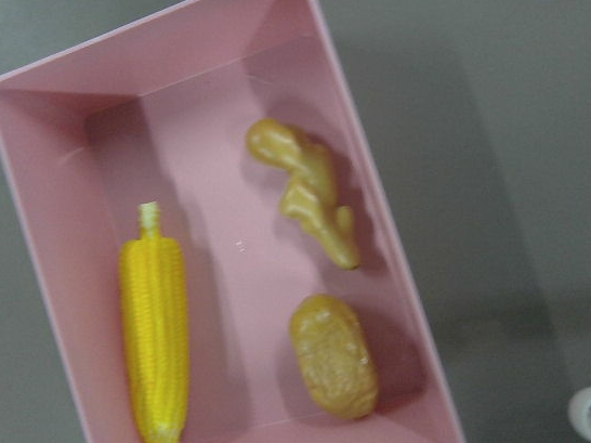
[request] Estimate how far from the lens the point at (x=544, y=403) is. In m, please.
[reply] about 0.389 meters
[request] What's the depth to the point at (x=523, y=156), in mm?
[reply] about 386 millimeters
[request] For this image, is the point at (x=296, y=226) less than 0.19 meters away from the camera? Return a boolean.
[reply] false
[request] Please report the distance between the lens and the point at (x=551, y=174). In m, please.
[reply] about 0.383 meters
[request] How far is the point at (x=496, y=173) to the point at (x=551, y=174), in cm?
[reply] about 3.9 centimeters
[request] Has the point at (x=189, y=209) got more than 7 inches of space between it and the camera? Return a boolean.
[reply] true
